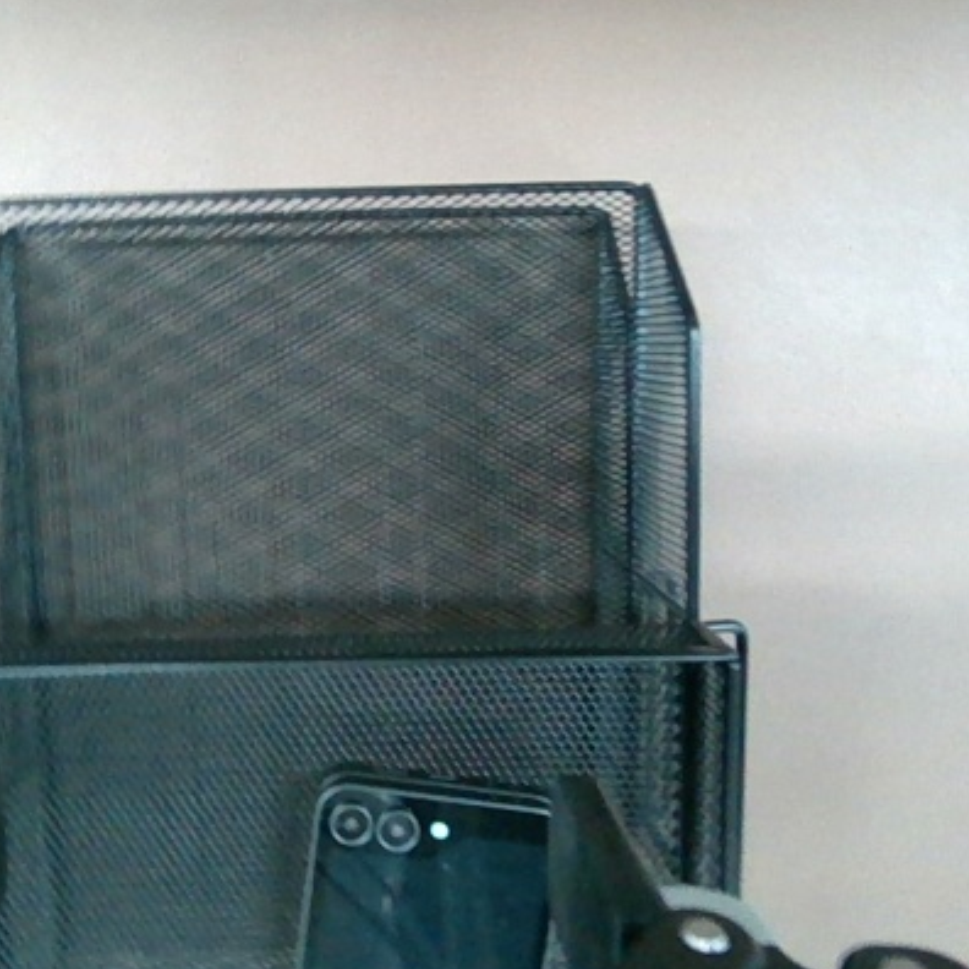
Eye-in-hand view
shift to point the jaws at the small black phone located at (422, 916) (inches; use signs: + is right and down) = +1.3, +3.2
